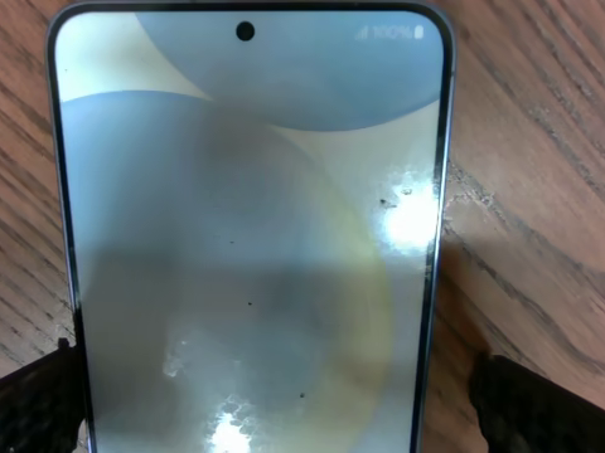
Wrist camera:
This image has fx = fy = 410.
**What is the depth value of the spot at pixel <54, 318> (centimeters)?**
9.7 cm

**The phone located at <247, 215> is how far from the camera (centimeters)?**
8.3 cm

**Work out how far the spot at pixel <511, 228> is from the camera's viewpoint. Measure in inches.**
3.7 in

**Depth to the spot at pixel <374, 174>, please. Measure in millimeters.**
82 mm

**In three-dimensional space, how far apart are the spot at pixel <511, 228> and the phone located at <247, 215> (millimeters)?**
59 mm

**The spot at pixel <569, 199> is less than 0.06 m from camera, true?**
no

